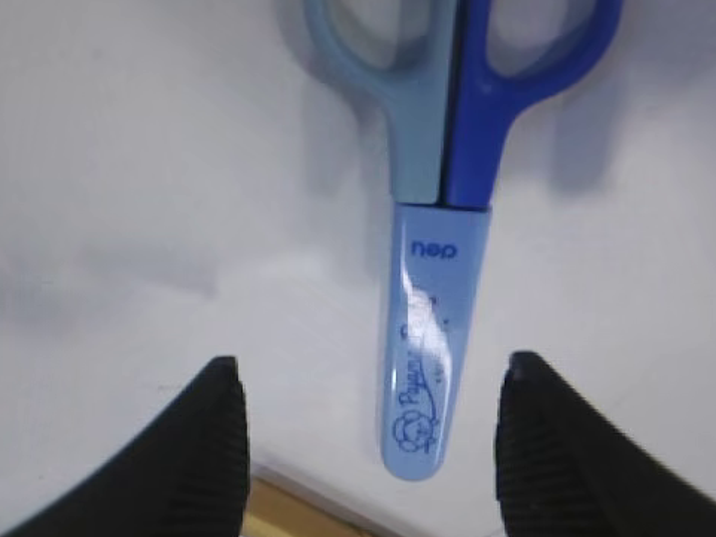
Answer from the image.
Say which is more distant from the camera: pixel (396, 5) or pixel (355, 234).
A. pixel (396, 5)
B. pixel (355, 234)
B
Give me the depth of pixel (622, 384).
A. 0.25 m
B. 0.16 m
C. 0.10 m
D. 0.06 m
B
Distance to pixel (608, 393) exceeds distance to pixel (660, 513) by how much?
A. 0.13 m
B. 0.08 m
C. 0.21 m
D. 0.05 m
B
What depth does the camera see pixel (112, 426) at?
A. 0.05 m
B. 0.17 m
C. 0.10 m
B
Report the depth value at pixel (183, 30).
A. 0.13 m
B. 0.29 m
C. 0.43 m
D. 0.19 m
A
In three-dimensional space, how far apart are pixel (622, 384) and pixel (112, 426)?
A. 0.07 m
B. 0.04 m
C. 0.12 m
C
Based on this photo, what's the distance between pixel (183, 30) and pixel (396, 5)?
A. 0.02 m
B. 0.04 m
B
